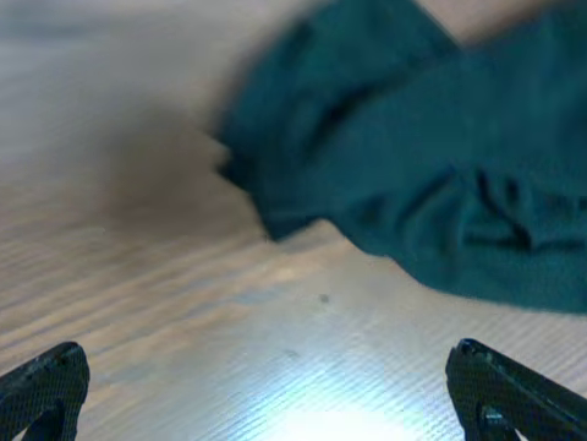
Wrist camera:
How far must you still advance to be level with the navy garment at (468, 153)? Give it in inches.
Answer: ~7.1 in
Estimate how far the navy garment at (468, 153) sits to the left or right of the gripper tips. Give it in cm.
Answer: right by 13.0 cm
